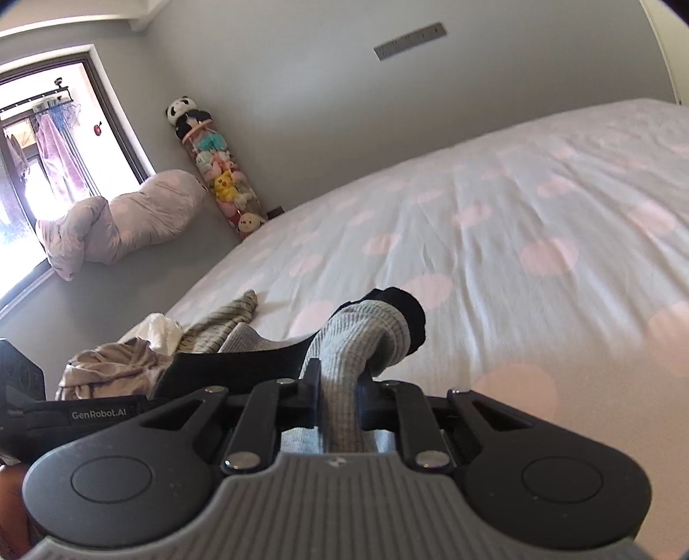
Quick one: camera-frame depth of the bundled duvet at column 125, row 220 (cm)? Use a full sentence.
The depth of the bundled duvet at column 125, row 220 is 143 cm.

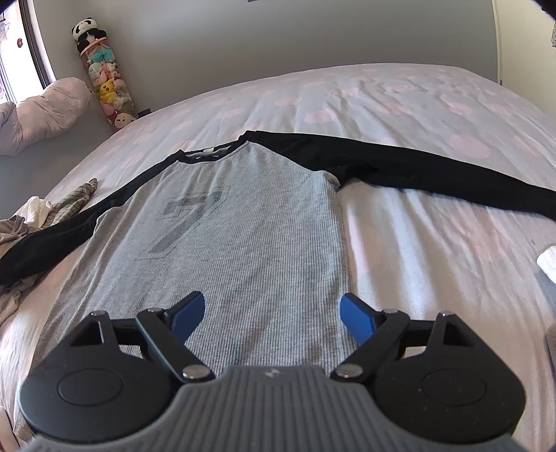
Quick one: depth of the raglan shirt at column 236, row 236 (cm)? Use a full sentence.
The depth of the raglan shirt at column 236, row 236 is 27 cm.

